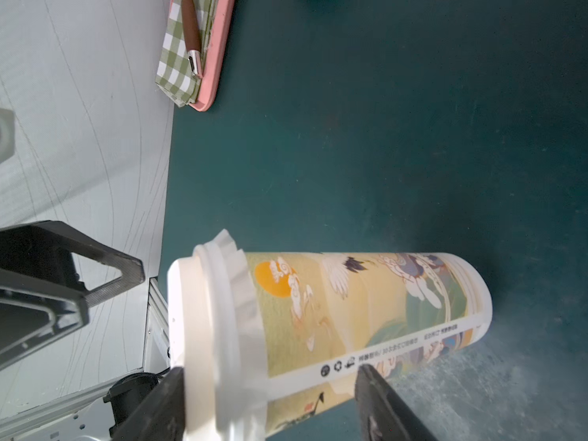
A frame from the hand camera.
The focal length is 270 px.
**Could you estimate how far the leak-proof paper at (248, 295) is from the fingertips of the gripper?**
around 0.031 m

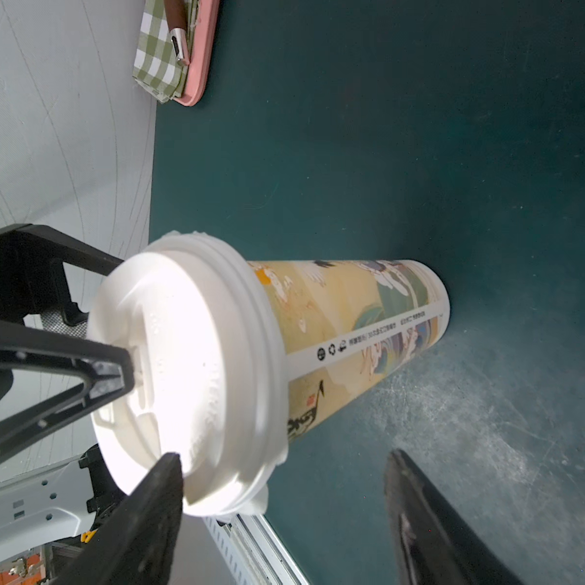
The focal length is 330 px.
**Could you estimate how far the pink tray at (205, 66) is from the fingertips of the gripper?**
around 0.445 m

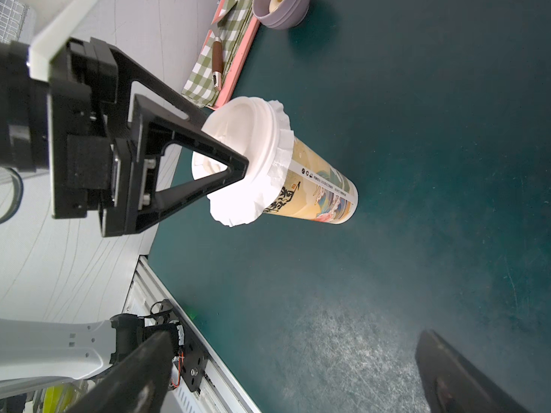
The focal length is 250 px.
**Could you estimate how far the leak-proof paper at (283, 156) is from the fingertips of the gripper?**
around 0.126 m

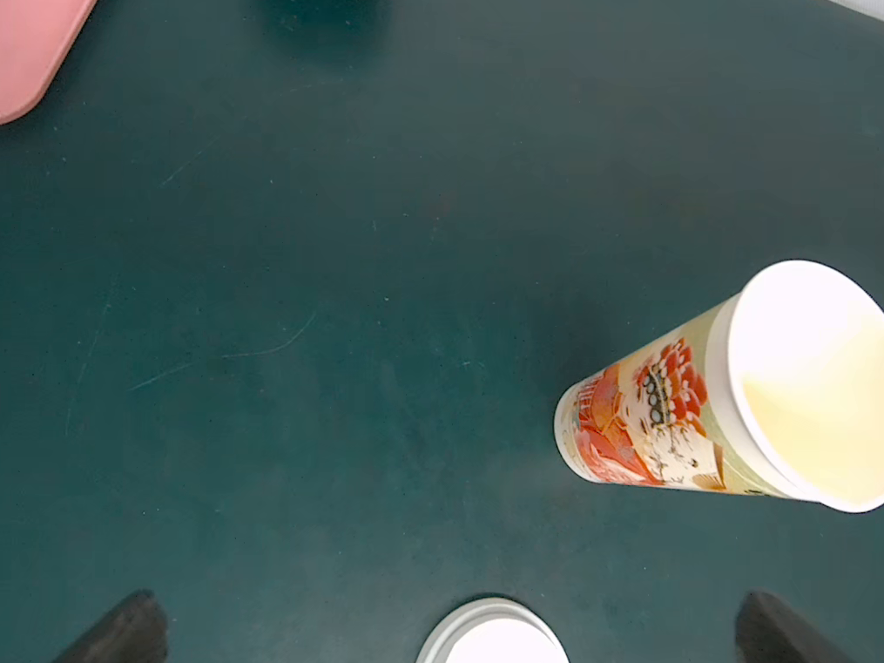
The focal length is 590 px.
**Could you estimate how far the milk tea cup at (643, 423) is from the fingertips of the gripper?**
around 0.192 m

